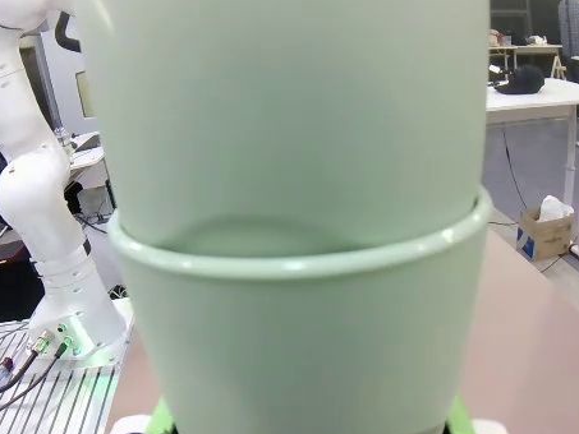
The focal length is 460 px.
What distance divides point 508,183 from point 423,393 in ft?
11.565

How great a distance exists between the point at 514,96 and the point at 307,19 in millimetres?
2047

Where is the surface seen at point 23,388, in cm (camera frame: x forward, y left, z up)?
(73.3, 50.9, -32.4)

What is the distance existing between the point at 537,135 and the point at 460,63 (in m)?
4.899

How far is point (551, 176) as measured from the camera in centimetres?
318.0

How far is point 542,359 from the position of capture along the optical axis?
0.454 m

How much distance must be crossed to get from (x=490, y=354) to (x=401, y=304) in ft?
1.597

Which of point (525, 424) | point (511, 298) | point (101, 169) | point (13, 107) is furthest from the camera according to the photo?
point (101, 169)

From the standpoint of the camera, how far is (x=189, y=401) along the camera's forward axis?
0.272 feet

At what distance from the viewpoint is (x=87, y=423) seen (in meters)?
0.655

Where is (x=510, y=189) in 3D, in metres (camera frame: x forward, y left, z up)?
(3.101, -1.618, 0.213)

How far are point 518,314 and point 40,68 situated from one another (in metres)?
4.533

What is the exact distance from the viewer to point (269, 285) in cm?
6.5

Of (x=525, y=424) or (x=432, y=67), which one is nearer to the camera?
(x=432, y=67)

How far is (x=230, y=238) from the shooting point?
0.219 feet

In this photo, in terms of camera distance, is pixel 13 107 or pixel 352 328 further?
pixel 13 107

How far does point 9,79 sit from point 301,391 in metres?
0.785

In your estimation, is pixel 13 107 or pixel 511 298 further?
pixel 13 107

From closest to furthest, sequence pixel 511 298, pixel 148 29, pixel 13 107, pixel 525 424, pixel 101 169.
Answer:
pixel 148 29 < pixel 525 424 < pixel 511 298 < pixel 13 107 < pixel 101 169

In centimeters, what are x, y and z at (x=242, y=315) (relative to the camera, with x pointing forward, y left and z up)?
(6.8, 0.7, -1.5)

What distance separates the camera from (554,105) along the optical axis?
164.5 cm

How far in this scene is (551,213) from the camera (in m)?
2.205

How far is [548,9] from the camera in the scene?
5.316m
